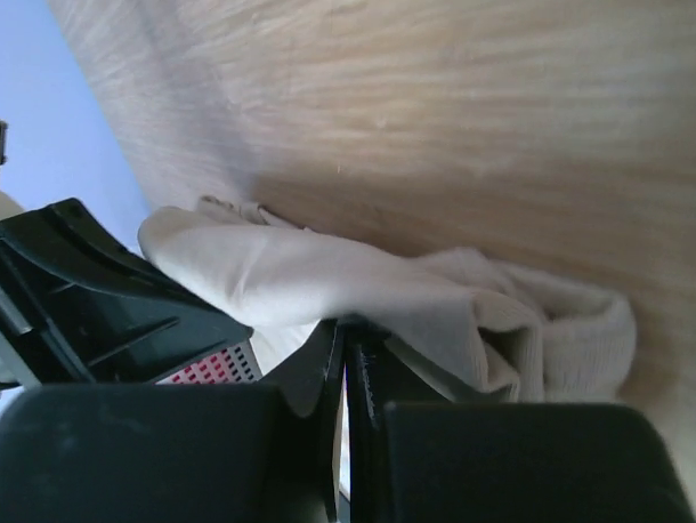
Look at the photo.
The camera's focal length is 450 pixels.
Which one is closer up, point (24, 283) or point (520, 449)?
point (520, 449)
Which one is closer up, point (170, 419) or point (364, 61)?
point (170, 419)
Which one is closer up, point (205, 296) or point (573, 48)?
point (573, 48)
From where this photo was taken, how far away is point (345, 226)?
7.6 in
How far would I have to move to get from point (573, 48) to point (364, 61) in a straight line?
2.5 in
